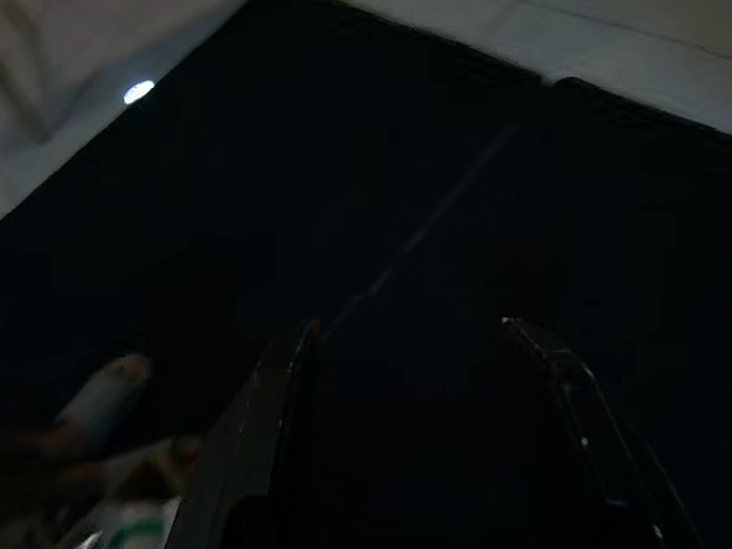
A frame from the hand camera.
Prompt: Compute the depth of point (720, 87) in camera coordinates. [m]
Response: 0.871 m

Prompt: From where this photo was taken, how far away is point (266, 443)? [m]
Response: 0.074 m

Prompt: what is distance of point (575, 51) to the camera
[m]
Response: 0.976 m

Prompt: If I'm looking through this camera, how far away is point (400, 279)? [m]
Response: 0.837 m

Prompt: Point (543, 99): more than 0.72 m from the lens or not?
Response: yes

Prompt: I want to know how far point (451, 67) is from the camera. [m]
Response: 1.032 m

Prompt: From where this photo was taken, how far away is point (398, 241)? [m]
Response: 0.871 m

